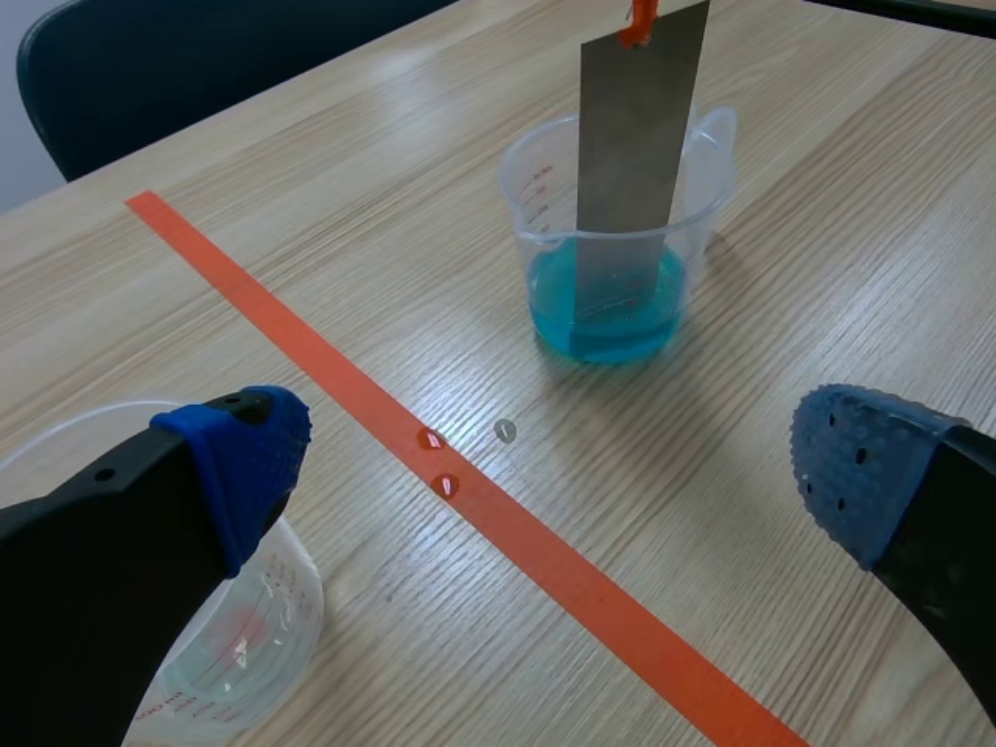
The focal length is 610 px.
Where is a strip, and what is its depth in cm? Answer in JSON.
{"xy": [648, 646], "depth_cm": 21.2}
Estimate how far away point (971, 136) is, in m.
0.382
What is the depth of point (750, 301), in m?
0.311
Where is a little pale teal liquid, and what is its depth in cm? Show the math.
Location: (634, 322)
Opposite edges: (529, 297), (680, 307)
Span in the image = sqrt((680 - 529)**2 + (307 - 297)**2) = 151 px
Physical span ~ 6.7 cm
Depth = focal length * physical span / span in the image = 610 * 6.7 / 151 = 27.1 cm
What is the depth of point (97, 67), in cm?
47.8
